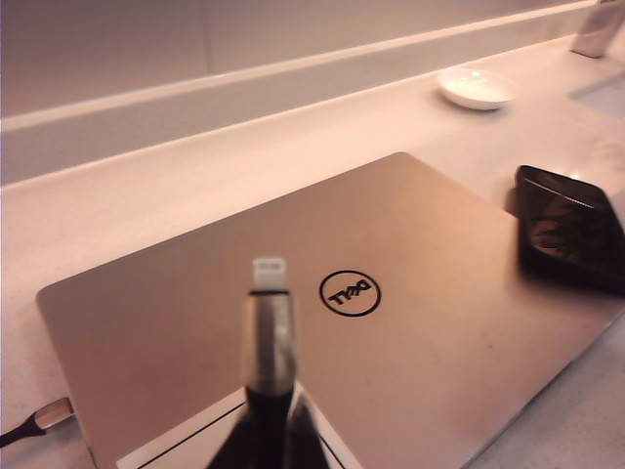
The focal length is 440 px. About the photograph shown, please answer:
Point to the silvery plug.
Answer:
[268,333]

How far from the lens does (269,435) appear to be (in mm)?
89

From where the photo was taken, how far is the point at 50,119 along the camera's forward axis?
0.379m

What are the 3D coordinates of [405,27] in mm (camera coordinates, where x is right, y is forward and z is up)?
(112, 586, 273)

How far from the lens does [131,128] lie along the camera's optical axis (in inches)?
16.69

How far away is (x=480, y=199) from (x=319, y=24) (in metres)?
0.279

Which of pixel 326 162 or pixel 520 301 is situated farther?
pixel 326 162

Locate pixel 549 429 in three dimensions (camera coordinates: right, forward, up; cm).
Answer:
(12.6, 24.5, -10.6)

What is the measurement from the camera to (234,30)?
446 millimetres

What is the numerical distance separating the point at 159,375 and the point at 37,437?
6.9 centimetres

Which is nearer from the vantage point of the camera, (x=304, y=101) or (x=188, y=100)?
(x=188, y=100)

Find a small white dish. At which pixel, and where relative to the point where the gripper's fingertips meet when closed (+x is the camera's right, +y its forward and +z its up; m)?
[476,87], offset (0.216, 0.499, 0.236)

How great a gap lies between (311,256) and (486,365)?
0.131 meters

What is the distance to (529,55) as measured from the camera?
2.385 feet

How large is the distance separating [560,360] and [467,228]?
0.119 metres

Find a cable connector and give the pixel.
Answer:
(45,418)

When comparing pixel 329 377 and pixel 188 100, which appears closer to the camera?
pixel 329 377

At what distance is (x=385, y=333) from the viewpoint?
0.264 meters

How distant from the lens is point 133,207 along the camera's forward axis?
14.73 inches

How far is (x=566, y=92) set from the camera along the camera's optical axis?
61.9 centimetres
